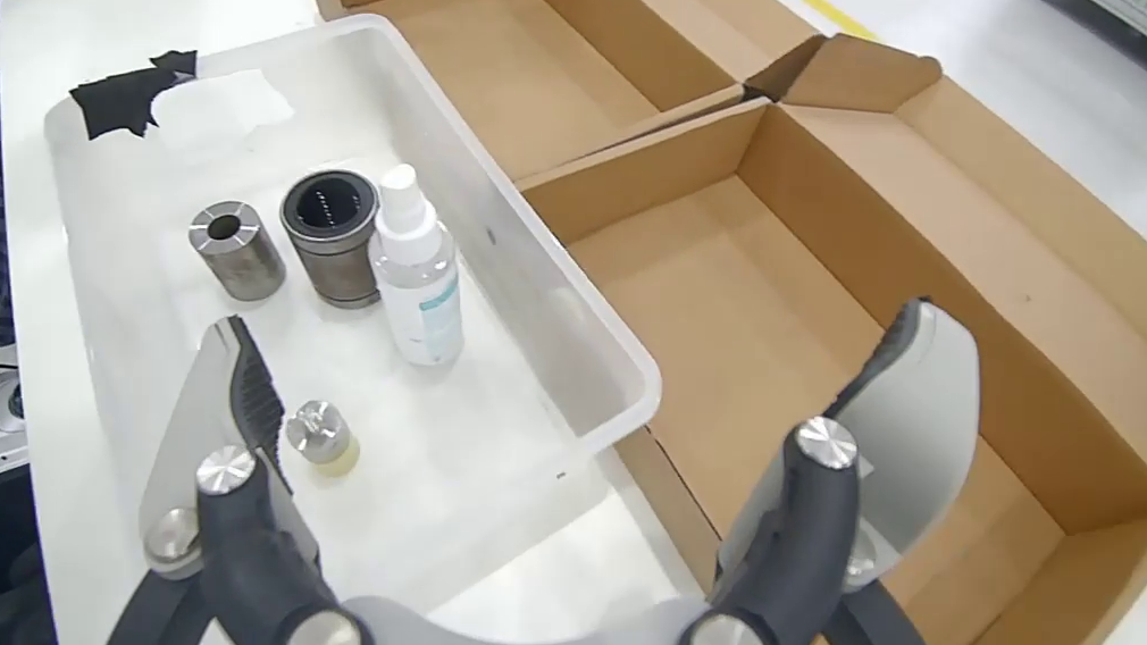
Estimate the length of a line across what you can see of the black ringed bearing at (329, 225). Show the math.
Real size: about 7.7 cm
Edge pixels: (329, 170), (331, 303)
Size in the image = sqrt((331 - 329)^2 + (303 - 170)^2) = 133 px
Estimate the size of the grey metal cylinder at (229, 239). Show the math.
Real size: about 6.1 cm
Edge pixels: (212, 205), (261, 300)
Size in the image = sqrt((261 - 212)^2 + (300 - 205)^2) = 107 px
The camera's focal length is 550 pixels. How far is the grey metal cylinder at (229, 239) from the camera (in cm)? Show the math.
Depth = focal length * real size / size in the image = 550 * 6.1 / 107 = 31.4 cm
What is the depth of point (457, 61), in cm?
46.8
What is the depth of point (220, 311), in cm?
32.5
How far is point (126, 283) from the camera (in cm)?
30.3
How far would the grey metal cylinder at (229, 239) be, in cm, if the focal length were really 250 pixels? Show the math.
Depth = focal length * real size / size in the image = 250 * 6.1 / 107 = 14.3 cm
